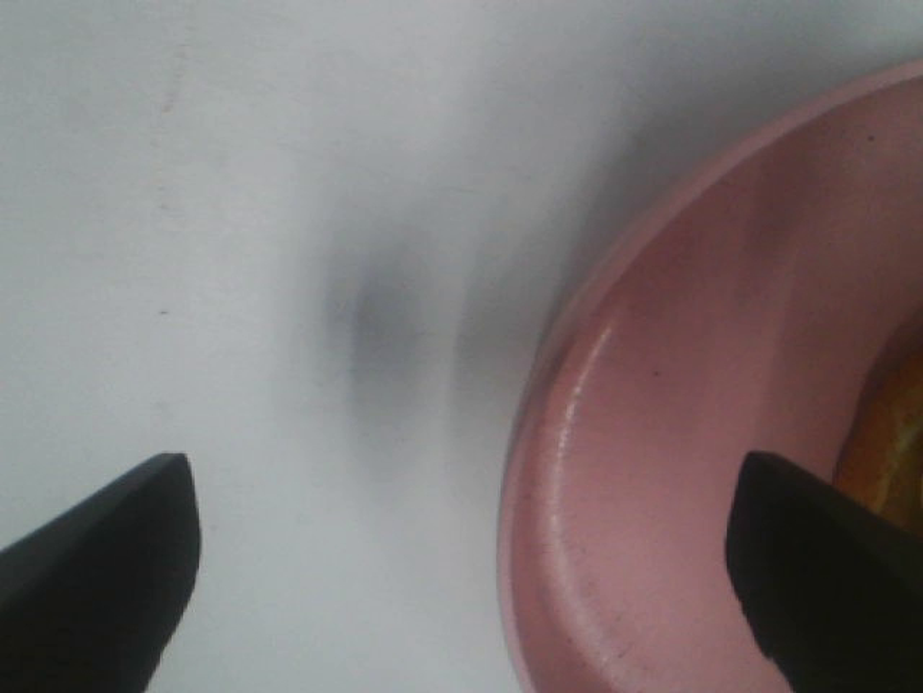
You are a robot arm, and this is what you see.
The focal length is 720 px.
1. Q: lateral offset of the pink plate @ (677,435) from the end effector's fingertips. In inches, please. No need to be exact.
right by 2 inches
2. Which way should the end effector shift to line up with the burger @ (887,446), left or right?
right
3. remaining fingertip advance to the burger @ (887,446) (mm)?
roughly 53 millimeters
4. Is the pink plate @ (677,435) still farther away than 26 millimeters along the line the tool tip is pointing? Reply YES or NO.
YES
